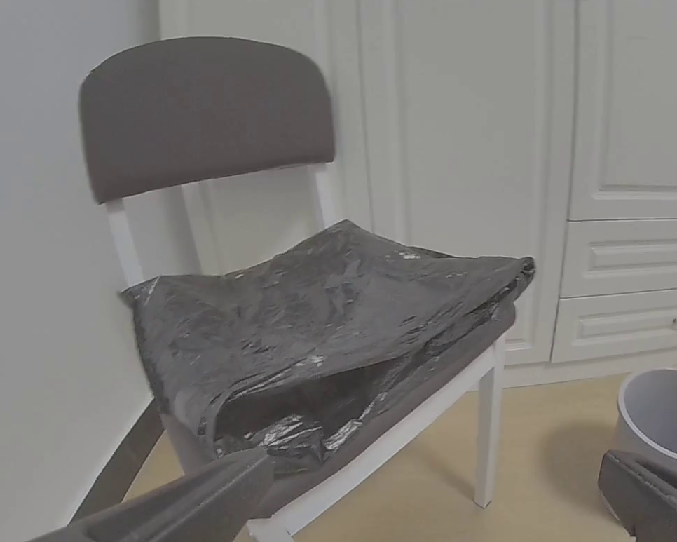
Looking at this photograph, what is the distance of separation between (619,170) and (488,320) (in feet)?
1.72

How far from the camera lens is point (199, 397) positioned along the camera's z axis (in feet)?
0.69

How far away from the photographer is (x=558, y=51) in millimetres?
518

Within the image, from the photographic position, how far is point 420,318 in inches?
12.86

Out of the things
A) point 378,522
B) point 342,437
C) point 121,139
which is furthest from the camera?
point 378,522

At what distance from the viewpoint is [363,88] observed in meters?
0.62

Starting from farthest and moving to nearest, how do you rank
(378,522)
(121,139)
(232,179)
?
1. (232,179)
2. (378,522)
3. (121,139)

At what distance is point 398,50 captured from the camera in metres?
0.58

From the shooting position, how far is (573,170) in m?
0.60

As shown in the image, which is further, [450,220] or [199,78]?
[450,220]

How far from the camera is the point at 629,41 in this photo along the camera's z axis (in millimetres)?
471

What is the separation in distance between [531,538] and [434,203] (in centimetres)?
65.2

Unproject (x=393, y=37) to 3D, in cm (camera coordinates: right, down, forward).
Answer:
(7.9, -41.5, 57.7)

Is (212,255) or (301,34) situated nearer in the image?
(301,34)

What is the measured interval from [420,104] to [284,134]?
0.25 meters

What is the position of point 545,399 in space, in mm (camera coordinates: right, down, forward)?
(504, 328, 775)

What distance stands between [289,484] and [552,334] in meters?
0.74

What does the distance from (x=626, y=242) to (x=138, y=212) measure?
104.1 centimetres

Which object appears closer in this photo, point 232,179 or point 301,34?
point 301,34

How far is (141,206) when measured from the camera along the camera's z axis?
2.415 feet

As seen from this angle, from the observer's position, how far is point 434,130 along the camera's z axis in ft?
2.06

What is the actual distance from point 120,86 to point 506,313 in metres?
0.56

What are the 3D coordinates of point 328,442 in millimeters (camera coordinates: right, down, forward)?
(-11, 117, 240)
